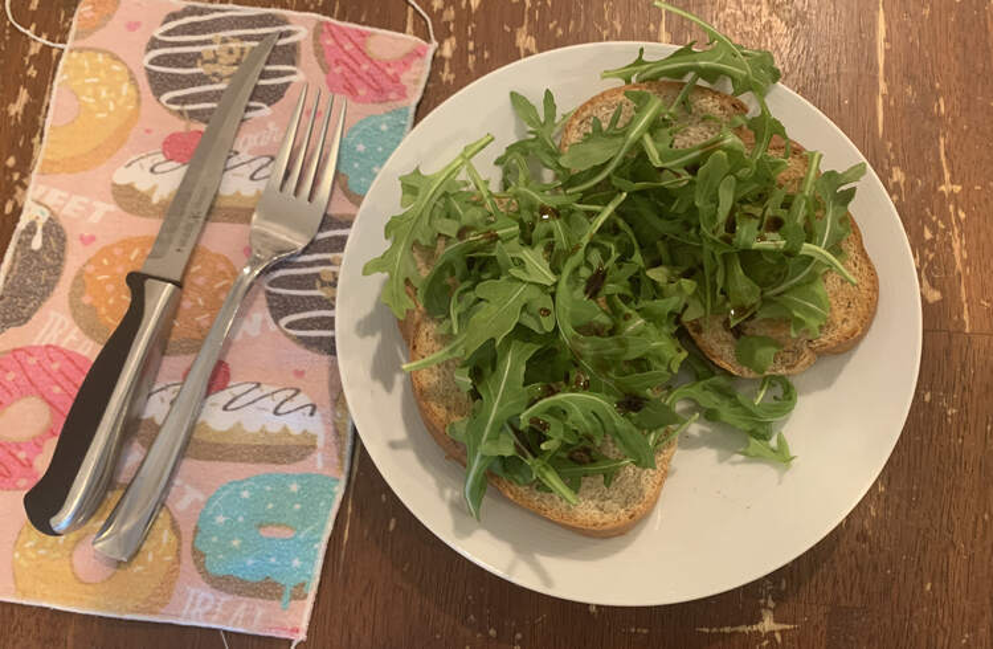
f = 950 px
How long is the metal fork in actual size? Roughly is fine.
Answer: 8 inches
How long is the slice of rye bread near (716,327) in actual size? Roughly is fine.
Answer: 5 inches
How long is the fork handle near (172,435) in actual size? Roughly is fine.
Answer: 5 inches
How long is the steak knife in actual size? Roughly is fine.
Answer: 9 inches
Estimate the white ceramic plate's real width, not how big it looks in the image. Roughly is fine.
Answer: 8 inches
Could you estimate how far the metal fork is from the camera? Roughly is fine.
Answer: 16 inches
